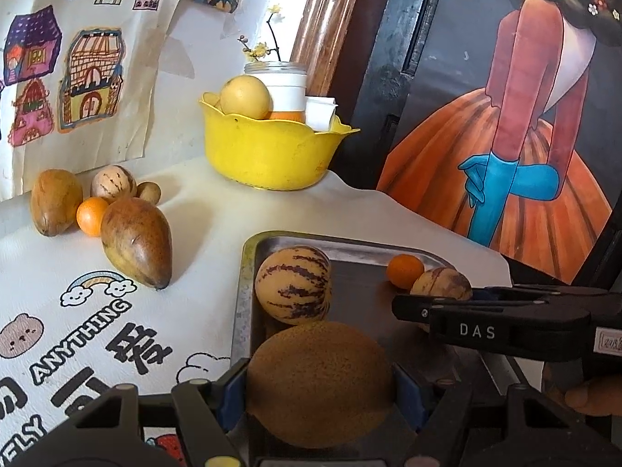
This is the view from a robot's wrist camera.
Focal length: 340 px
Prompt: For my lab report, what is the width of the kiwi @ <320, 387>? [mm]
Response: Probably around 57 millimeters.

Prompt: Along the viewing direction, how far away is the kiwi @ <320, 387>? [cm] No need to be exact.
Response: The kiwi @ <320, 387> sits about 12 centimeters away.

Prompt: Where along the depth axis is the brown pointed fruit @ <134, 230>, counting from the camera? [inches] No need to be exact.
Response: About 8 inches.

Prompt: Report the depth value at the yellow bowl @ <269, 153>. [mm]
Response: The camera is 359 millimeters from the yellow bowl @ <269, 153>.

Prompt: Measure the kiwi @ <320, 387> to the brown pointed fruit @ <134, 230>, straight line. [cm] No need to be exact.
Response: Somewhere around 16 centimeters.

